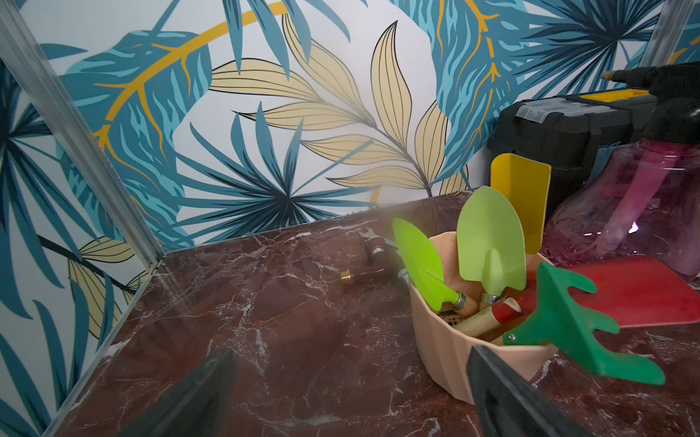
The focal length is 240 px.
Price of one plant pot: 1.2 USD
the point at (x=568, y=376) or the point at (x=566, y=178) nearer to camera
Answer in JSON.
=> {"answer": "point at (x=568, y=376)"}
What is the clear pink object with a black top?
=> It is a spray bottle.
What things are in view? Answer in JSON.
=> ["pot", "gardening tools", "spray bottle", "toolbox", "red flat object", "marbled surface", "leaf-patterned wall"]
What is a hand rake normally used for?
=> It is normally used for loosening and raking soil.
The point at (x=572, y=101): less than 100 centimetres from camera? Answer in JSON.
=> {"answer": true}
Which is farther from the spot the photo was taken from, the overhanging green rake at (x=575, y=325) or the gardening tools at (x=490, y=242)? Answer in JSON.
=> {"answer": "gardening tools"}
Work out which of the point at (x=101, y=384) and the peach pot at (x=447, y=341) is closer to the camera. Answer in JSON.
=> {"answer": "peach pot at (x=447, y=341)"}
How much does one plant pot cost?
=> One plant pot costs 1.2 USD.
